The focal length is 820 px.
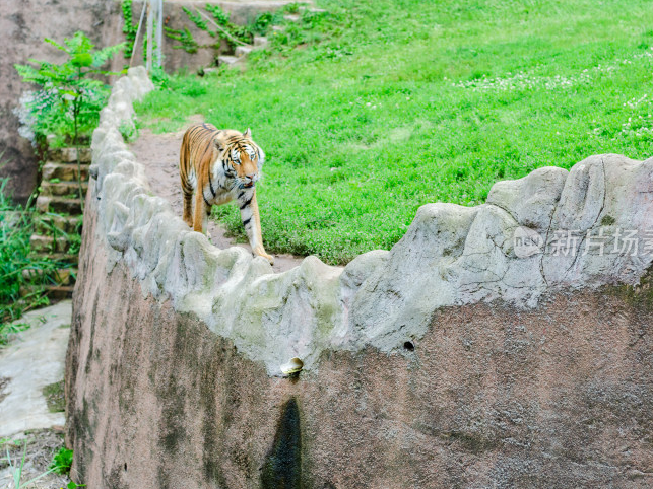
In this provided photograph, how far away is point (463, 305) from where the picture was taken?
128 inches

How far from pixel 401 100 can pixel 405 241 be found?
6021mm

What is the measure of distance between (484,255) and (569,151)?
11.9ft

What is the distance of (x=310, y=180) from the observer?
7.51 m

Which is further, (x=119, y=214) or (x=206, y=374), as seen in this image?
(x=119, y=214)

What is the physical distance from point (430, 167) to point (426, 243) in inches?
143

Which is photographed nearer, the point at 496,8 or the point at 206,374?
the point at 206,374

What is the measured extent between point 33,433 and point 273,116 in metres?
4.32

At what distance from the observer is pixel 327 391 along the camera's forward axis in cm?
364

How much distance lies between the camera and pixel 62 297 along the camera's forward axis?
36.9ft

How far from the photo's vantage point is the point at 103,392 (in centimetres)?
577

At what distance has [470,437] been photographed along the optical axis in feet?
10.7

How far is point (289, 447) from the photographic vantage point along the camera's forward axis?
12.4 ft

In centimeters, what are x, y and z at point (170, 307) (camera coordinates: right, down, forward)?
(-89, 36, 471)

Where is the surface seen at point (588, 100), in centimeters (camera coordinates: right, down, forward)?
(246, -135, 769)

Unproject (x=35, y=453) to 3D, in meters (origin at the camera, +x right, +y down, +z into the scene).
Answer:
(-2.67, 1.92, 7.55)

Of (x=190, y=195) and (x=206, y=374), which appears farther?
(x=190, y=195)

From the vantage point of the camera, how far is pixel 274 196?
7.12 metres

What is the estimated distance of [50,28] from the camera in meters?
14.5

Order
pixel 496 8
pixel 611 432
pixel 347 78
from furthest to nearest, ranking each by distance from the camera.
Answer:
pixel 496 8 > pixel 347 78 > pixel 611 432

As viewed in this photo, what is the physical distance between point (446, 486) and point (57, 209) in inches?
369

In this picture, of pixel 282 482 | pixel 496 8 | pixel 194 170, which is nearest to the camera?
pixel 282 482

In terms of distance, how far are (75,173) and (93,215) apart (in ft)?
14.4
